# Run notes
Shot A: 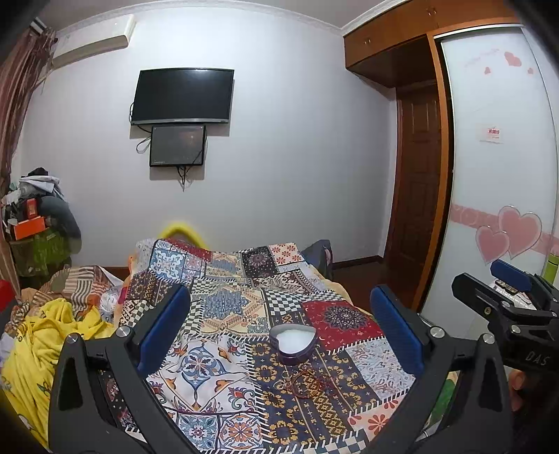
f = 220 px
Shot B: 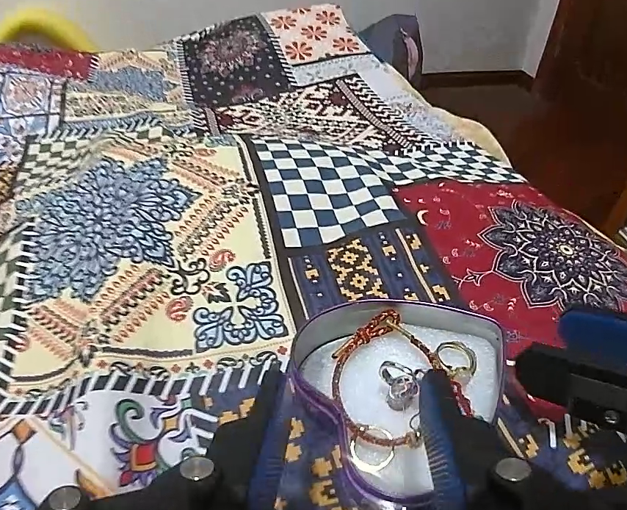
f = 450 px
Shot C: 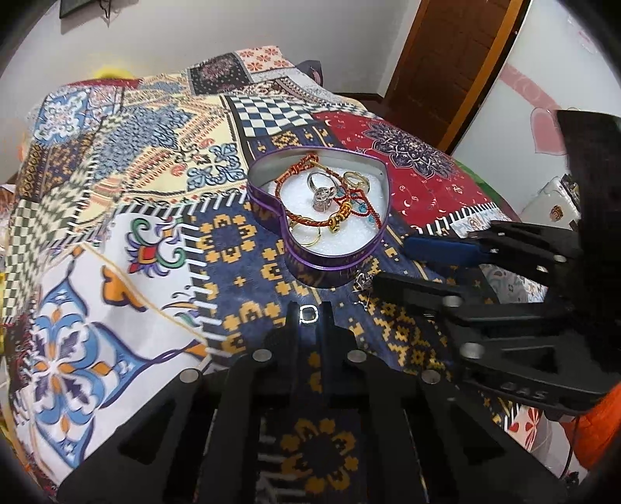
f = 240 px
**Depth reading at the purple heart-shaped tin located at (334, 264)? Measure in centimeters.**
Approximately 12.3 cm

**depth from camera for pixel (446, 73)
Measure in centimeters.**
Approximately 115.6 cm

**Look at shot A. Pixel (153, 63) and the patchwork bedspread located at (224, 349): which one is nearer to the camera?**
The patchwork bedspread located at (224, 349)

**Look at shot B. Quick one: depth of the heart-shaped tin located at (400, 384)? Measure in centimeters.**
Approximately 19.2 cm

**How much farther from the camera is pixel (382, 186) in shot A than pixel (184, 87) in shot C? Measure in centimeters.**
167.6 cm

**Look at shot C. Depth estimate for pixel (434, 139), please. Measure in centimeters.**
Approximately 152.5 cm

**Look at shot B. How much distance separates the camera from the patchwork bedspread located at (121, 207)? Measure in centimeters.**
Approximately 28.6 cm

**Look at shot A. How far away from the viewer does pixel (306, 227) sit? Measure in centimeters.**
Approximately 187.2 cm

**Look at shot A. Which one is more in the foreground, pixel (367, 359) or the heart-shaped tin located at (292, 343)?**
Pixel (367, 359)

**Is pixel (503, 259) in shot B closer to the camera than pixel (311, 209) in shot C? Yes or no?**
No

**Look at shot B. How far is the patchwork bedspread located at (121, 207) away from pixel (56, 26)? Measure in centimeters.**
Approximately 110.4 cm

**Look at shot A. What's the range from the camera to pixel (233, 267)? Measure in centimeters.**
Approximately 91.8 cm

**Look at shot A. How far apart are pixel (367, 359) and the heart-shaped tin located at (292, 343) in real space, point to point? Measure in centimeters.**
Approximately 15.4 cm

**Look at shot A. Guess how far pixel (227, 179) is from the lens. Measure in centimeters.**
Approximately 153.1 cm

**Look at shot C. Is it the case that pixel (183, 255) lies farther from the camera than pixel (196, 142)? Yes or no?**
No

